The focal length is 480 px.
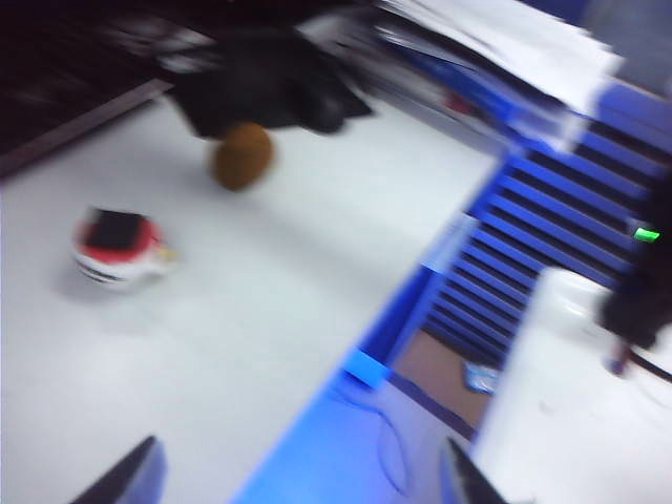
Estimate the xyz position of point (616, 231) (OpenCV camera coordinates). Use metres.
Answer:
(0.536, -0.043, 0.945)

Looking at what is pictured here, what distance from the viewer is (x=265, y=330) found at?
0.363 meters

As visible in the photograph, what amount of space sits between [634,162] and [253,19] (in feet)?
2.327

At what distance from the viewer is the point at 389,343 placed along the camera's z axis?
107.6 cm

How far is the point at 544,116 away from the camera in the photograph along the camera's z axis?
2.066 feet

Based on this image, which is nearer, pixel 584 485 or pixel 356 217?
pixel 584 485

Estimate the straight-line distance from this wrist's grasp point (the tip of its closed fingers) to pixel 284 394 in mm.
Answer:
243

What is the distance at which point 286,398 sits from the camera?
326 millimetres

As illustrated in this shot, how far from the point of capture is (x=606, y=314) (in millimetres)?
420

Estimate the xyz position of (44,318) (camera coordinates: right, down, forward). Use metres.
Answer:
(-0.208, 0.045, 0.332)

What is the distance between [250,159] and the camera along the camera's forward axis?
1.476ft

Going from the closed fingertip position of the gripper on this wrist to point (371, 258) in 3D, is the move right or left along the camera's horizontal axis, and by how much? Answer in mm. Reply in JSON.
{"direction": "right", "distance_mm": 34}

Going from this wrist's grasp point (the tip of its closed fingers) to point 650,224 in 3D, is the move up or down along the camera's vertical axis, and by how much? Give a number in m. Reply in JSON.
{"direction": "up", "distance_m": 0.060}

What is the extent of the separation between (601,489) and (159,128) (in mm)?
518

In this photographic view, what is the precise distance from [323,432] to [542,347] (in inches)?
29.98

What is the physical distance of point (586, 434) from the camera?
35.5cm

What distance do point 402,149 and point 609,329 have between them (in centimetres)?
31.0

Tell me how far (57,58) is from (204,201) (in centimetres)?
22.4

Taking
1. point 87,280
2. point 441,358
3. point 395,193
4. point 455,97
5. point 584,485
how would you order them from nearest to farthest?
point 584,485, point 87,280, point 395,193, point 455,97, point 441,358

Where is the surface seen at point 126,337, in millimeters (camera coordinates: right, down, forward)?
(-153, 59, 335)

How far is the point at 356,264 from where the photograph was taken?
435 mm

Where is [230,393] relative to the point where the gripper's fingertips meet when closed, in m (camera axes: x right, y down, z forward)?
(-0.068, 0.056, 0.226)

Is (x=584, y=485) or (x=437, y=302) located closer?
(x=584, y=485)

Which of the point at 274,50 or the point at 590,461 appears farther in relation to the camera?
the point at 274,50

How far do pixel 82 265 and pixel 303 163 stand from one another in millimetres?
267

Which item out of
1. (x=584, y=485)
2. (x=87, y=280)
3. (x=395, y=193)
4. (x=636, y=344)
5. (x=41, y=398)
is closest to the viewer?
(x=41, y=398)

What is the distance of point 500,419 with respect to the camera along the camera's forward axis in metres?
0.352
